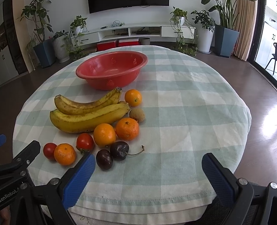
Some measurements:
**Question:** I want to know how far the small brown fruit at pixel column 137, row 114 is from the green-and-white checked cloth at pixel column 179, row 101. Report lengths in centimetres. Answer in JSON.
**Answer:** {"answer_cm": 10.6}

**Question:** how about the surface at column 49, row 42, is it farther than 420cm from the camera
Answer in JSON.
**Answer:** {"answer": false}

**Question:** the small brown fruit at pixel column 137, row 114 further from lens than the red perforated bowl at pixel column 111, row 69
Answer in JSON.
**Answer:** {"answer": false}

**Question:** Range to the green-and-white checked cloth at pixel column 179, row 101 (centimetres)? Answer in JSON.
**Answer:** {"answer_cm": 27.4}

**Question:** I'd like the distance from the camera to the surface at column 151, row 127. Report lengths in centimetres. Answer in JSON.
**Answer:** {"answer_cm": 23.2}

